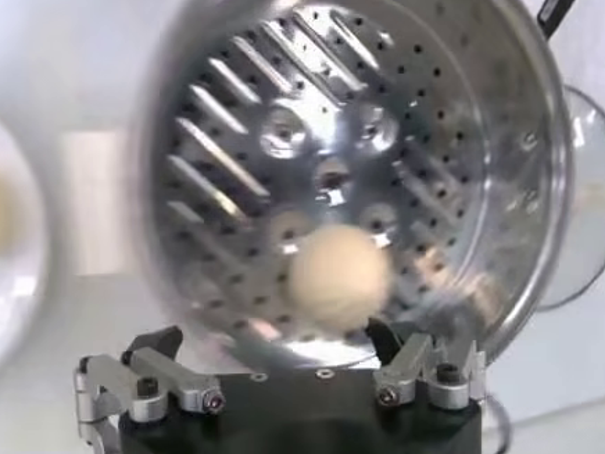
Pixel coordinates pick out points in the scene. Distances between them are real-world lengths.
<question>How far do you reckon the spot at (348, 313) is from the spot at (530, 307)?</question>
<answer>13 cm.</answer>
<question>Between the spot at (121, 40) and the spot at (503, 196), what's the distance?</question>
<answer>36 cm.</answer>
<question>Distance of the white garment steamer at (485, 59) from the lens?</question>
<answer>Not visible.</answer>
